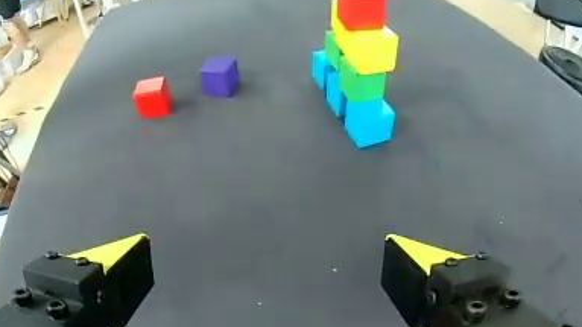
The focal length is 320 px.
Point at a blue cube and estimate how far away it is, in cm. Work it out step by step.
Pixel: (368, 123)
Edges: (367, 100), (372, 144)
Size in pixels = √((372 − 367)² + (144 − 100)²) = 44 px
Physical size ≈ 3.6 cm
Distance from the camera = focal length × physical size ÷ size in pixels = 320 × 3.6 ÷ 44 = 26.2 cm
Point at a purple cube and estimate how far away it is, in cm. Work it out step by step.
Pixel: (219, 70)
Edges: (220, 57), (220, 96)
Size in pixels = 96 − 57 = 39 px
Physical size ≈ 4.1 cm
Distance from the camera = focal length × physical size ÷ size in pixels = 320 × 4.1 ÷ 39 = 33.6 cm
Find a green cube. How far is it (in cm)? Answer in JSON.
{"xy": [357, 85], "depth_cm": 24.2}
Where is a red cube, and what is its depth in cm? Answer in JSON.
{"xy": [152, 96], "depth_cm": 29.6}
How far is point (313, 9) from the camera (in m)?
0.497
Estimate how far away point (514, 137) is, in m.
0.245
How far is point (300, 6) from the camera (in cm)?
51.0
